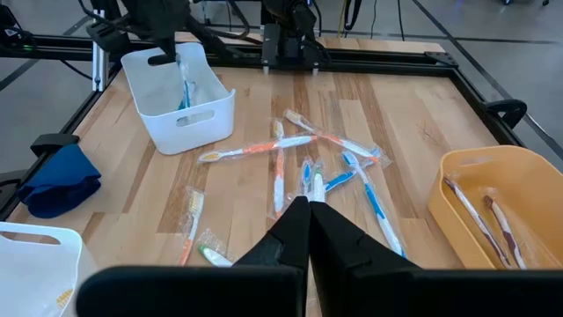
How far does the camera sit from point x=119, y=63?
The range from the camera to point x=119, y=63 is 0.599 meters.
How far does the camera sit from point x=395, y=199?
The range from the camera to point x=395, y=199 is 0.402 meters.
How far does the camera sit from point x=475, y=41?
The range from the camera to point x=475, y=41 is 2.827 meters.
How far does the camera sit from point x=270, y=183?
The range from the camera to point x=270, y=183 is 0.410 meters.
